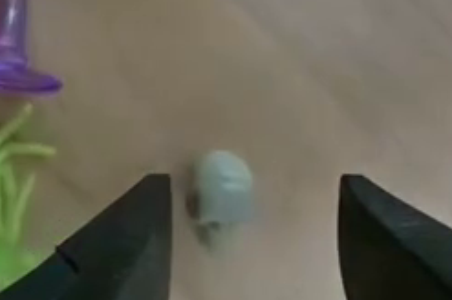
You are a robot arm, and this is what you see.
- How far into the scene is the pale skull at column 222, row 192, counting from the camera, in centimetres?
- Maybe 11.7 centimetres.
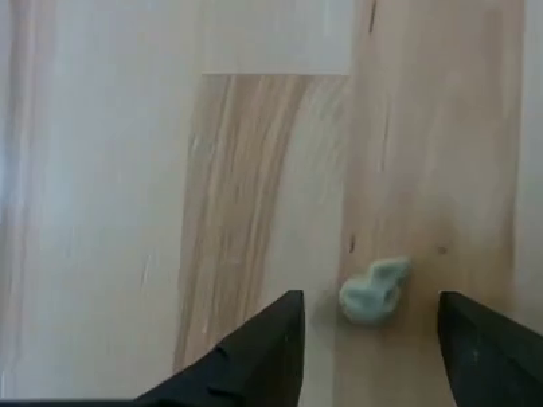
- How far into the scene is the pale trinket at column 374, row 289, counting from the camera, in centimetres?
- Maybe 10.9 centimetres.
